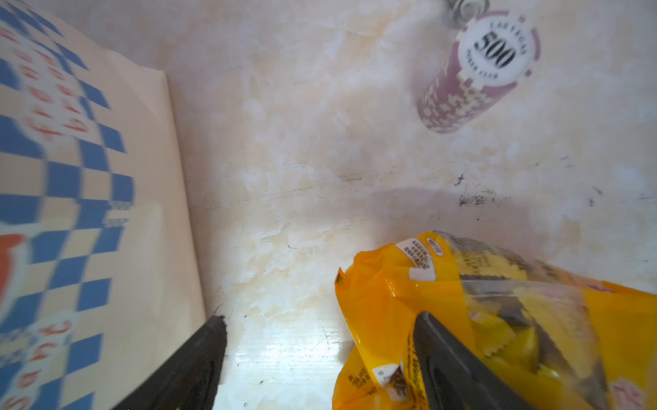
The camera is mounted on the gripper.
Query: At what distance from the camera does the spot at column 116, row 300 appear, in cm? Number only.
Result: 11.4
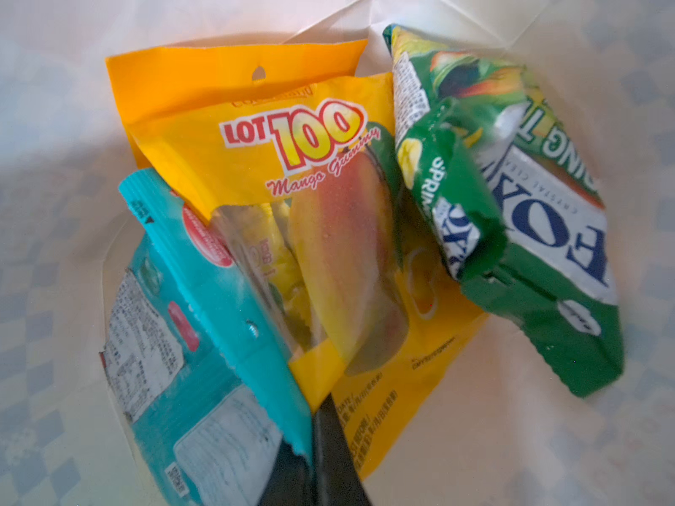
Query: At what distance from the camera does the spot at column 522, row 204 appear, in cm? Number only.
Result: 10.9
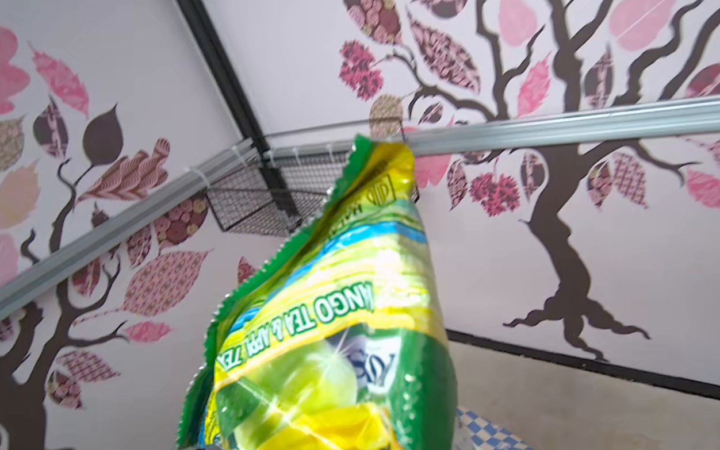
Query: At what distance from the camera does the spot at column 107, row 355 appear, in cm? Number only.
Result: 67.9
